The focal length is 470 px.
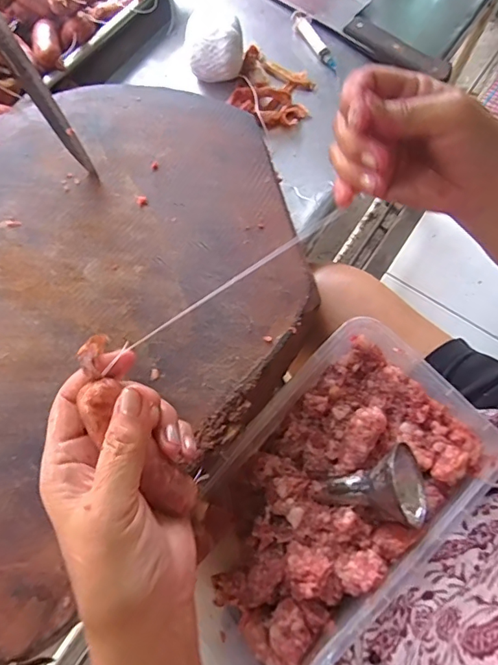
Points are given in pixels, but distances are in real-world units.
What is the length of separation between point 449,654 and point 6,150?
1.591ft

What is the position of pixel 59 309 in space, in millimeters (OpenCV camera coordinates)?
(-147, -21, 362)

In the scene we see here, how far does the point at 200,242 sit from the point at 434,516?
10.86 inches

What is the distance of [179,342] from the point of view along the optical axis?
0.355m

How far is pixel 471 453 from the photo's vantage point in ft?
1.251

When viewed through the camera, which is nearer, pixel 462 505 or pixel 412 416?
pixel 462 505

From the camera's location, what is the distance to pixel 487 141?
0.270 metres

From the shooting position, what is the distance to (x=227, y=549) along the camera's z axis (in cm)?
41.1

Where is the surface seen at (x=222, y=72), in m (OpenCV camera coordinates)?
(-0.031, -0.299, 0.503)

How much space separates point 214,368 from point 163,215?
13.7 cm

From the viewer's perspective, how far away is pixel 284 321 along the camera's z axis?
1.179ft

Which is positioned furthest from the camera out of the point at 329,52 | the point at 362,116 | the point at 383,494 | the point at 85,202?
the point at 329,52

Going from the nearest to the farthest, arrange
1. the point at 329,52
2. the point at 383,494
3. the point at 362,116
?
the point at 362,116
the point at 383,494
the point at 329,52

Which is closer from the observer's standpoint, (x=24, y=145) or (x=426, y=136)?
(x=426, y=136)

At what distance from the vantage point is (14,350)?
1.155 ft

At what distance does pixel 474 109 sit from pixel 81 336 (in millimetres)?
304

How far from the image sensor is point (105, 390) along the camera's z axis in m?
0.249

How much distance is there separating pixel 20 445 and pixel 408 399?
0.301 metres

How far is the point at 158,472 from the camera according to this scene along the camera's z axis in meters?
0.262

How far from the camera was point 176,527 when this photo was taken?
26.8 centimetres

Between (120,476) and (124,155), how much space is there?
0.289 metres

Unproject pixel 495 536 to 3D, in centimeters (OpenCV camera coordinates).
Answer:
(17.3, 14.0, 35.7)
